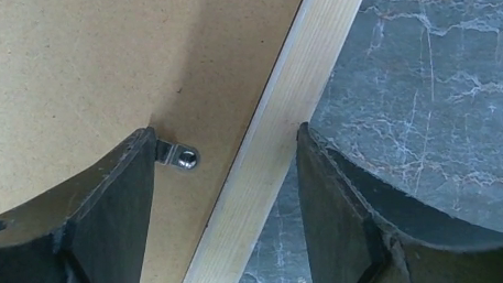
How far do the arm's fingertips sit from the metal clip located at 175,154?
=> ~2 centimeters
